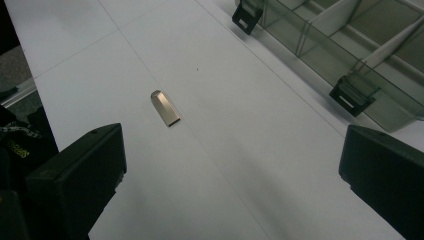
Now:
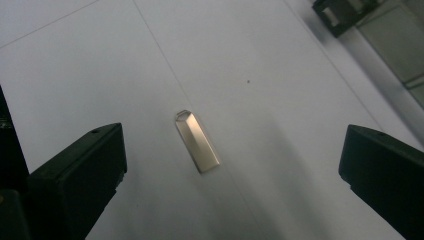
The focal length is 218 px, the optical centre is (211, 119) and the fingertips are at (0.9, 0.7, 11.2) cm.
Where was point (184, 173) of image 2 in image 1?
[157, 128]
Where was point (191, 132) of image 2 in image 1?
[161, 102]
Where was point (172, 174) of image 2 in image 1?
[149, 130]
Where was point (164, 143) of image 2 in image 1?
[144, 112]
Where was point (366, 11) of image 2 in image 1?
[258, 15]
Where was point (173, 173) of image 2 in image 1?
[150, 129]
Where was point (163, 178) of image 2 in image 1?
[143, 133]
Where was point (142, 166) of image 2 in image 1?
[130, 128]
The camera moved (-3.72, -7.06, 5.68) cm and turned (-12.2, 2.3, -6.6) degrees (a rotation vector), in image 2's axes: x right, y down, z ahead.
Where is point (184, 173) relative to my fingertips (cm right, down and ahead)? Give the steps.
In image 1: (157, 128)
Lens distortion: small
Without the rotation = (157, 128) rotated by (12.2, -2.3, 6.6) degrees = (149, 74)
Shift in y = 74 - 173 = -99 px
Pixels from centre = 74 - 119 = -45 px
Depth = (focal length × move down - pixels from centre × move ahead) / shift = (218 × (-7.06) - (-45) × 5.68) / (-99) = (-1539.08 - (-255.6)) / (-99) = -1283.48 / (-99) = 13.0 cm
Right of the camera = (x - centre x) × depth / focal length = (184 - 211) × 13.0 / 218 = -1.6 cm
Down from the camera = (y - centre y) × depth / focal length = (173 - 119) × 13.0 / 218 = 3.2 cm
Offset = (right, down, depth) - fingertips = (-1.6, 3.2, 13.0) - (0.9, 0.7, 11.2) = (-2.5, 2.5, 1.8) cm
Between the fingers? no
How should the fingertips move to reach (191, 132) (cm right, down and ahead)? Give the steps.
In image 1: (161, 102)
Lens distortion: small
Without the rotation = (161, 102) rotated by (12.2, -2.3, 6.6) degrees = (154, 47)
Shift in y = 47 - 132 = -85 px
Pixels from centre = 47 - 119 = -72 px
Depth = (focal length × move down - pixels from centre × move ahead) / shift = (218 × (-7.06) - (-72) × 5.68) / (-85) = (-1539.08 - (-408.96)) / (-85) = -1130.12 / (-85) = 13.3 cm
Right of the camera = (x - centre x) × depth / focal length = (191 - 211) × 13.3 / 218 = -1.2 cm
Down from the camera = (y - centre y) × depth / focal length = (132 - 119) × 13.3 / 218 = 0.8 cm
Offset = (right, down, depth) - fingertips = (-1.2, 0.8, 13.3) - (0.9, 0.7, 11.2) = (-2.1, 0.1, 2.1) cm
Between the fingers? no
